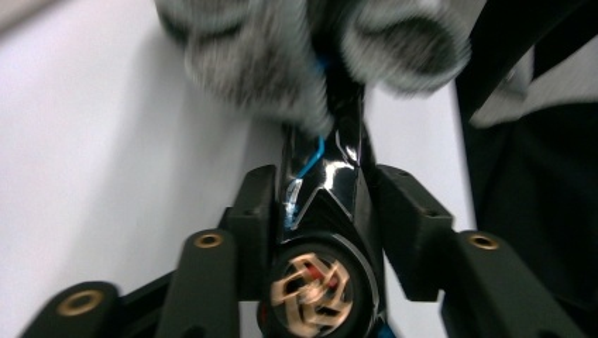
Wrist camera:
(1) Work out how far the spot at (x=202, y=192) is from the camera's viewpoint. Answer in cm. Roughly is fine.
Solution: 14
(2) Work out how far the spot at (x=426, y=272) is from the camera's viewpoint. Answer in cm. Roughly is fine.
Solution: 8
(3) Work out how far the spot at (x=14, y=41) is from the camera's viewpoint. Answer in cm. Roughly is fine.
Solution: 16
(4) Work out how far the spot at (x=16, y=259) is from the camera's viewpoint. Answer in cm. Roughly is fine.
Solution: 12
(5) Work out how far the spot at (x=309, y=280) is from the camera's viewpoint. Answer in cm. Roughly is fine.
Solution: 7
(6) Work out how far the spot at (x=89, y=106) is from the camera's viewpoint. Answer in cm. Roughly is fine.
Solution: 15
